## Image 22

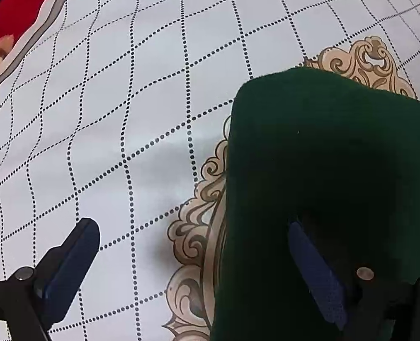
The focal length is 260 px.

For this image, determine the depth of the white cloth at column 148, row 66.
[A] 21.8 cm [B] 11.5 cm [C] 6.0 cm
[A] 21.8 cm
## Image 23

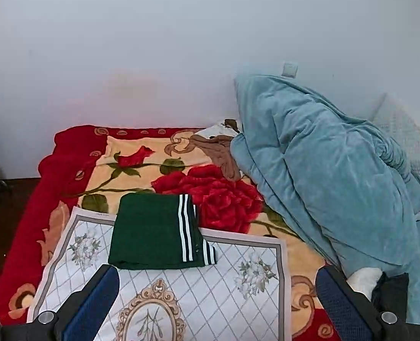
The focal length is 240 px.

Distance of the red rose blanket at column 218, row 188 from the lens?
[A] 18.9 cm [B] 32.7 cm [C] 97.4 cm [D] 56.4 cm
[C] 97.4 cm
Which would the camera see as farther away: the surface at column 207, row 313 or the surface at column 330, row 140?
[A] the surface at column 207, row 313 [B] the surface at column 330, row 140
[B] the surface at column 330, row 140
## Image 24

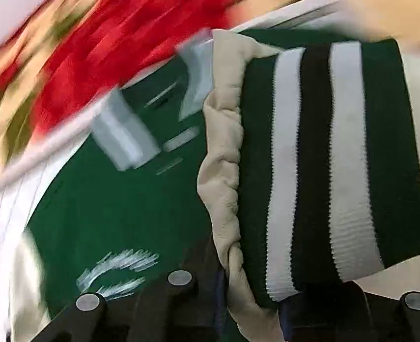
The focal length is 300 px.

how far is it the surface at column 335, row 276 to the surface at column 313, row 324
1.2 cm.
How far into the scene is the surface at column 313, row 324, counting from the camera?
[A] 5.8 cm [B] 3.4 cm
[A] 5.8 cm
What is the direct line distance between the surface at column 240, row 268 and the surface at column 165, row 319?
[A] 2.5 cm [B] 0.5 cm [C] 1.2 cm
[A] 2.5 cm
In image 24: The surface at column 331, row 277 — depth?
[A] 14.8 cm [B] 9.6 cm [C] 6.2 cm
[C] 6.2 cm
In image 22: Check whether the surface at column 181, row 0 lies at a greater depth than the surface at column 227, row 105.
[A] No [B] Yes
[B] Yes
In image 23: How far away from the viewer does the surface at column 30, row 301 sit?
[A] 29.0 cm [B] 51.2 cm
[B] 51.2 cm
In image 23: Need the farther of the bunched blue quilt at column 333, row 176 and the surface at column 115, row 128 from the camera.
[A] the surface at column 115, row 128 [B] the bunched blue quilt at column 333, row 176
[A] the surface at column 115, row 128
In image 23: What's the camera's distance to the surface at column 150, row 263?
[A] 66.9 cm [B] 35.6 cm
[A] 66.9 cm
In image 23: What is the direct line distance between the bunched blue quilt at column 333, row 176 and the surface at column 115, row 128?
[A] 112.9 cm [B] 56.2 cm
[A] 112.9 cm
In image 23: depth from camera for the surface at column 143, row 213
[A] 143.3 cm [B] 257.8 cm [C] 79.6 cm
[C] 79.6 cm
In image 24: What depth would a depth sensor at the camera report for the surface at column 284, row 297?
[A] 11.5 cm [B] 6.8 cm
[B] 6.8 cm
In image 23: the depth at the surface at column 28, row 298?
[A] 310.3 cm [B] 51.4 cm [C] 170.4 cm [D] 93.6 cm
[B] 51.4 cm
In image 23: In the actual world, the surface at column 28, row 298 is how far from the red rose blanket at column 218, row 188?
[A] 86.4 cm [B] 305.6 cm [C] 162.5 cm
[A] 86.4 cm
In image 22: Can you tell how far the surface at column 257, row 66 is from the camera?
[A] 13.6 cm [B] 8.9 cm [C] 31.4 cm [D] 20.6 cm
[D] 20.6 cm
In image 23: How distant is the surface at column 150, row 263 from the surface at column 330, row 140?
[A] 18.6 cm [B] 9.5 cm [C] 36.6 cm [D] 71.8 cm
[D] 71.8 cm
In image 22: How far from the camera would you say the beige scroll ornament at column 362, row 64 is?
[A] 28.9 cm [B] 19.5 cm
[B] 19.5 cm
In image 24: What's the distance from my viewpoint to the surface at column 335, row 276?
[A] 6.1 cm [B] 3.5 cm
[A] 6.1 cm
